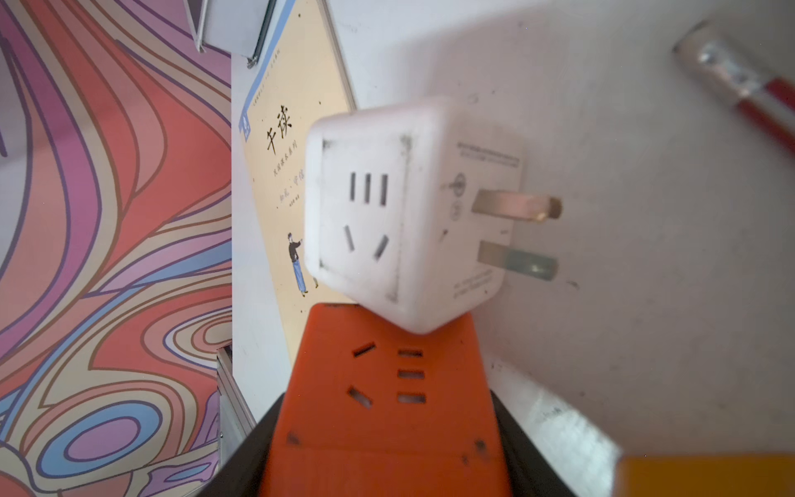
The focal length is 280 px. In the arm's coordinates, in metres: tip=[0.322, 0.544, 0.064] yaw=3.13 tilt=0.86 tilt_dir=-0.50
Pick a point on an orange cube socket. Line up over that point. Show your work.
Orange cube socket: at (388, 386)
Going straight down, the gripper lands at: (459, 360)
Error right in the image ~ 0.015 m, ignoring height (the point only appears left of the landing spot because of the viewpoint)
Error up in the image ~ 0.019 m, ignoring height (the point only appears below the landing spot because of the viewpoint)
Image right, in the arm's axes = (cos(yaw), sin(yaw)) = (cos(3.13), sin(3.13)) = (-1.000, 0.012)
Image up, in the arm's axes = (-sin(yaw), cos(yaw)) = (-0.012, -1.000)
Move = error right * image right + error up * image up = 0.015 * (-1.000, 0.012) + 0.019 * (-0.012, -1.000) = (-0.015, -0.019) m
Goal = tip + move = (0.322, 0.544) + (-0.015, -0.019) = (0.307, 0.525) m
Length of the move = sqrt((-0.015)**2 + (-0.019)**2) = 0.024 m
Lined up to begin with (within 0.02 m)? 0.024 >= 0.02, so no
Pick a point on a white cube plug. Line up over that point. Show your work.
White cube plug: at (388, 215)
Going straight down, the gripper lands at: (459, 360)
Error right in the image ~ 0.009 m, ignoring height (the point only appears left of the landing spot because of the viewpoint)
Error up in the image ~ 0.060 m
Image right, in the arm's axes = (cos(yaw), sin(yaw)) = (cos(3.13), sin(3.13)) = (-1.000, 0.012)
Image up, in the arm's axes = (-sin(yaw), cos(yaw)) = (-0.012, -1.000)
Move = error right * image right + error up * image up = 0.009 * (-1.000, 0.012) + 0.060 * (-0.012, -1.000) = (-0.010, -0.060) m
Goal = tip + move = (0.322, 0.544) + (-0.010, -0.060) = (0.312, 0.484) m
Length of the move = sqrt((-0.010)**2 + (-0.060)**2) = 0.061 m
Lined up to begin with (within 0.02 m)? 0.061 >= 0.02, so no
